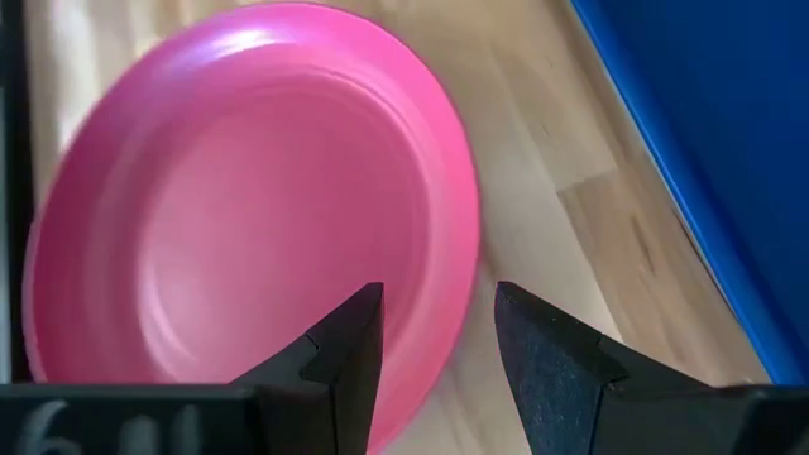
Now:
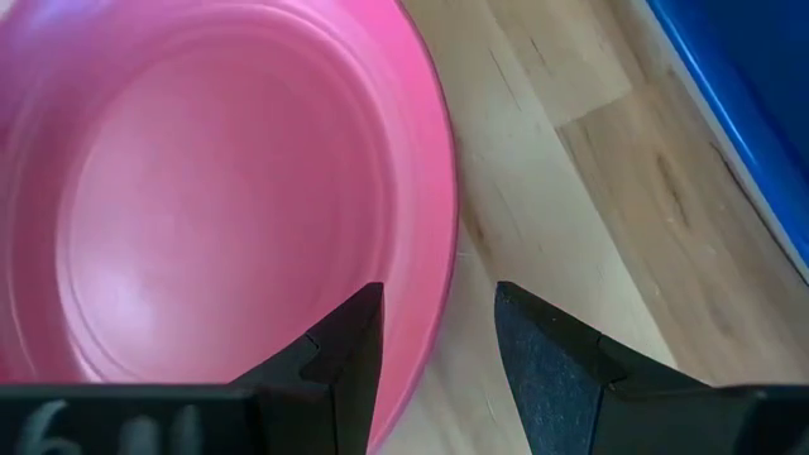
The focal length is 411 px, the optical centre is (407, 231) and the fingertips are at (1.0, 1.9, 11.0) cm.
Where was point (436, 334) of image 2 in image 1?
[456, 344]
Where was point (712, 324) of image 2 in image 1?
[670, 352]
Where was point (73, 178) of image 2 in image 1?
[161, 196]
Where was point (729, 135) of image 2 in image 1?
[680, 206]
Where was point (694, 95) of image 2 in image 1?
[660, 175]
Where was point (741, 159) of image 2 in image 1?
[687, 222]
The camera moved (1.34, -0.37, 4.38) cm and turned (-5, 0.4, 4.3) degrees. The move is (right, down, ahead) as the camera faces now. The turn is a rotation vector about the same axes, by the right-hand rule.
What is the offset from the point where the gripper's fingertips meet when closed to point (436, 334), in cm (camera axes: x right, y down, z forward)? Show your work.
Match in image 1: (456, 344)
Lens distortion: small
Corrected for the turn = (456, 344) rotated by (5, -0.4, -4.3) degrees = (459, 302)
Disparity in y = 302 - 334 = -32 px
Pixels from centre = 302 - 231 = 71 px
Depth = (focal length * move down - pixels from centre * move ahead) / disparity = (411 * (-0.37) - 71 * 4.38) / (-32) = (-152.07 - 310.98) / (-32) = -463.05 / (-32) = 14.5 cm
Right of the camera = (x - centre x) * depth / focal length = (436 - 407) * 14.5 / 411 = 1.0 cm
Down from the camera = (y - centre y) * depth / focal length = (334 - 231) * 14.5 / 411 = 3.6 cm
From the fingertips = (right, down, depth) - fingertips = (1.0, 3.6, 14.5) - (1.0, 1.9, 11.0) = (0.0, 1.7, 3.5) cm
Would closing now pinch that exact spot? no
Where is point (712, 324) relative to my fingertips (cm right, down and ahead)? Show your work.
Match in image 1: (670, 352)
Lens distortion: small
Corrected for the turn = (670, 352) rotated by (5, -0.4, -4.3) degrees = (668, 294)
Disparity in x = 668 - 712 = -44 px
Pixels from centre = 668 - 407 = 261 px
Depth = (focal length * move right - pixels from centre * move ahead) / disparity = (411 * 1.34 - 261 * 4.38) / (-44) = (550.74 - 1143.18) / (-44) = -592.44 / (-44) = 13.5 cm
Right of the camera ~ 10.2 cm
Down from the camera ~ 3.1 cm
From the fingertips = (right, down, depth) - fingertips = (10.2, 3.1, 13.5) - (1.0, 1.9, 11.0) = (9.2, 1.2, 2.5) cm
Would closing now pinch that exact spot? no
